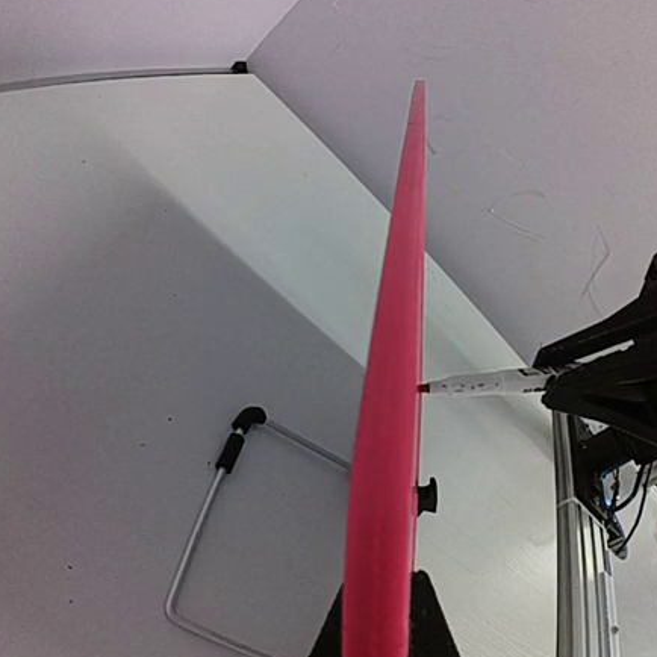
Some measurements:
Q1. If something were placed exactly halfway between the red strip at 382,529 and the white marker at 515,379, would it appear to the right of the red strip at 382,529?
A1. yes

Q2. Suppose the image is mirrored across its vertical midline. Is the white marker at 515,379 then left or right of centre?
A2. left

